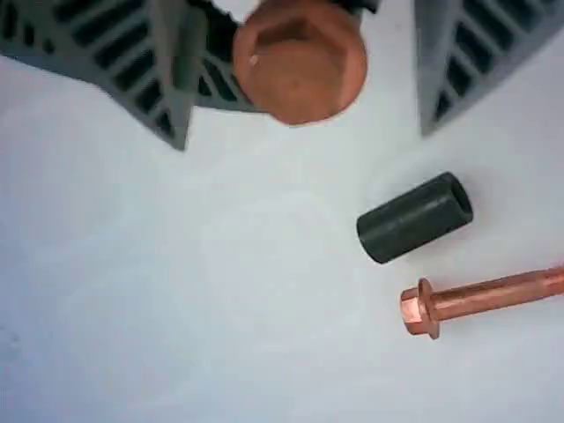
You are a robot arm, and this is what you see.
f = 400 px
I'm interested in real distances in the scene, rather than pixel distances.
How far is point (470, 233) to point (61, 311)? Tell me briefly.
30.1cm
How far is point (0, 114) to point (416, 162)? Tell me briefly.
31.8cm
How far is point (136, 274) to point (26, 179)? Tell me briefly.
10.0cm
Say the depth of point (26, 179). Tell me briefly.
27.4cm.
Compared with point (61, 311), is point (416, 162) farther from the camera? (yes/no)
yes
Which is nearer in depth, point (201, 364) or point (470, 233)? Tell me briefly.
Point (201, 364) is closer to the camera.
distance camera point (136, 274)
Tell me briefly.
That's 26.8cm.
